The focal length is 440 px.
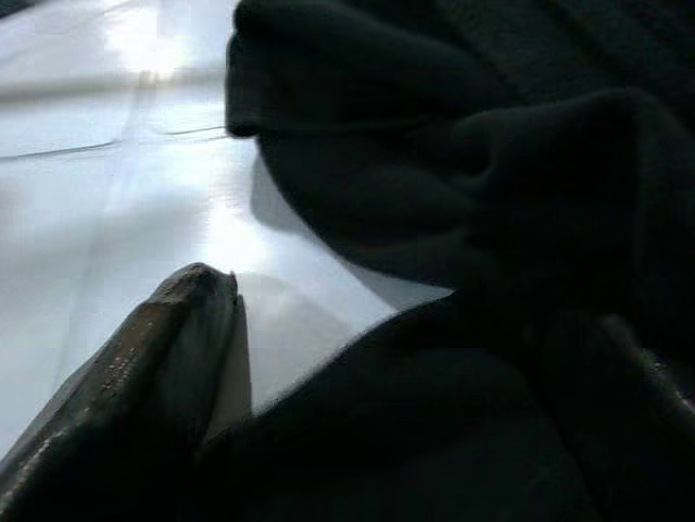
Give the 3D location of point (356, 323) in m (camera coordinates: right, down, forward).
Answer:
(0.002, 0.015, 0.099)

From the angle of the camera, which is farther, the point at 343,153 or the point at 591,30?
the point at 343,153

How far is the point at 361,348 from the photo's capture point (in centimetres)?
9.2

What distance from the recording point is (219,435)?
3.09 inches

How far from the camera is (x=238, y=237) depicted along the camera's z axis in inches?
4.86

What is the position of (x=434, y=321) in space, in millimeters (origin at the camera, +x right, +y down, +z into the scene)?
(19, 14, 94)

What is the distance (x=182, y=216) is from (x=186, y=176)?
1.6 cm

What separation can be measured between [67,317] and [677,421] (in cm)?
12.7

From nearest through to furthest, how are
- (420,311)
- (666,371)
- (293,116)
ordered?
(666,371) → (420,311) → (293,116)

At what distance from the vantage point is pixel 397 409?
0.085 meters

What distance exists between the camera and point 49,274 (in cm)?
12.2

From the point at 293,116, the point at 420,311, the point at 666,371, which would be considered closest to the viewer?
the point at 666,371

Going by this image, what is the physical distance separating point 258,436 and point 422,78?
91 mm

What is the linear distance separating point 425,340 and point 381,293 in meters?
0.019

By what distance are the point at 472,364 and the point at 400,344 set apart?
16mm

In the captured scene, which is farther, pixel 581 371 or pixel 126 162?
pixel 126 162

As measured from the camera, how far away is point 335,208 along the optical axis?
0.122 m

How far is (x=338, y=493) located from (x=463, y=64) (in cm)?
9.5

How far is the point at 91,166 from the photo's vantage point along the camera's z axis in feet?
0.498

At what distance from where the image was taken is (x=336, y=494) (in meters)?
0.078

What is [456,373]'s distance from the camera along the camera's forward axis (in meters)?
0.090

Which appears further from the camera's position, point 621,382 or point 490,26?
point 490,26

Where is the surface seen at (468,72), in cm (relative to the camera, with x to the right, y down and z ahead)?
(2.9, -4.4, 10.5)
